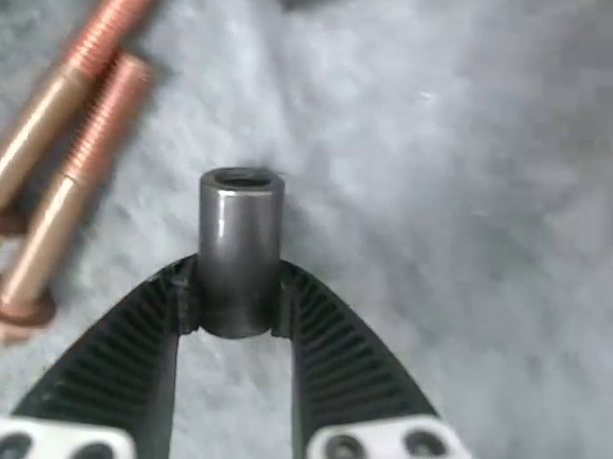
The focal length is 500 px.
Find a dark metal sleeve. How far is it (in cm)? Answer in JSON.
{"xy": [242, 243], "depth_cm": 10.9}
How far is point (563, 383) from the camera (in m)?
0.147
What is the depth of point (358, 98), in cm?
11.8
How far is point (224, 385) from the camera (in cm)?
14.3
